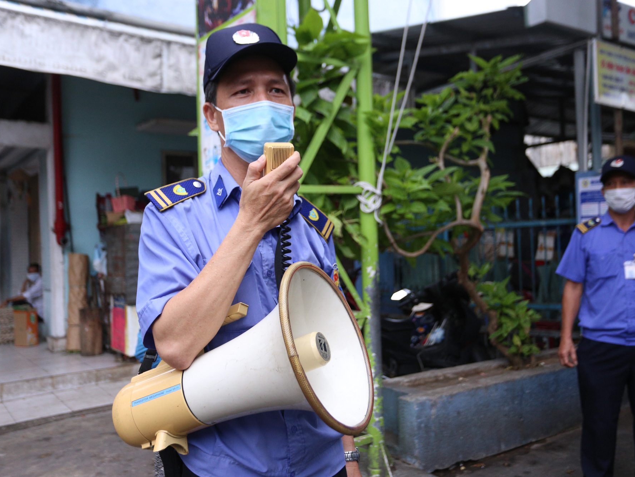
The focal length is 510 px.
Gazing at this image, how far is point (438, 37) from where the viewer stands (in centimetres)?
605

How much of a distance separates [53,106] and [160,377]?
22.6ft

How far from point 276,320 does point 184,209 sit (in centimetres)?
39

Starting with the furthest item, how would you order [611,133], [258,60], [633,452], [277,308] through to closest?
[611,133] → [633,452] → [258,60] → [277,308]

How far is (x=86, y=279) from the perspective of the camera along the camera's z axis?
7.10 m

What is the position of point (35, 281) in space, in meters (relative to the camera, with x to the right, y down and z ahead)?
(-4.33, 0.65, 8.02)

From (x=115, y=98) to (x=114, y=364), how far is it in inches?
148

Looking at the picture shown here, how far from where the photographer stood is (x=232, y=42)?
4.39 feet

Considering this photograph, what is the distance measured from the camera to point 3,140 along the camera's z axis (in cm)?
682

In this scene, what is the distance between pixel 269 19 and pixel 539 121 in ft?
32.0

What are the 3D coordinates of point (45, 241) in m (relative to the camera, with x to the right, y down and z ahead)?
(-3.86, 0.04, 7.41)

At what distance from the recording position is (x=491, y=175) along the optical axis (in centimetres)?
1003

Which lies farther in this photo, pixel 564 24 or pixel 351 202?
pixel 564 24

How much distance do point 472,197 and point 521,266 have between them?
2.06 meters

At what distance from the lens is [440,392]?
3.43 meters

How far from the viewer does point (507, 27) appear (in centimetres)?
564

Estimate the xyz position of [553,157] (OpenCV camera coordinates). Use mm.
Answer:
(8836, -3020, 18949)

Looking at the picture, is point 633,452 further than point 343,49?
Yes

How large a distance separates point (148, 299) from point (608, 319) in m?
2.83

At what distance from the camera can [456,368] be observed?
407 centimetres

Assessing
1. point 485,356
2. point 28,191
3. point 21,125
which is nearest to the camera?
point 485,356

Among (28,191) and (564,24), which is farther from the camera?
(28,191)

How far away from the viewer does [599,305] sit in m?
3.09
